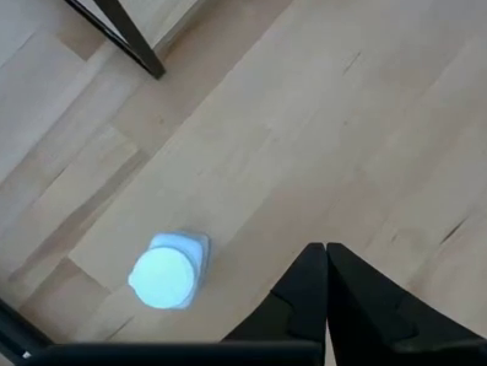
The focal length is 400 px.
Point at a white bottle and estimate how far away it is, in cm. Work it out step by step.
Pixel: (166, 276)
Endpoints: (152, 305), (188, 233)
Span in the image = sqrt((188 - 152)^2 + (305 - 233)^2) = 80 px
Actual span: about 5.5 cm
Depth = focal length * actual span / span in the image = 400 * 5.5 / 80 = 27.5 cm
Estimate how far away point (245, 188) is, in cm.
34.1
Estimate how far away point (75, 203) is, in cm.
33.0
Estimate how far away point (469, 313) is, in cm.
35.4
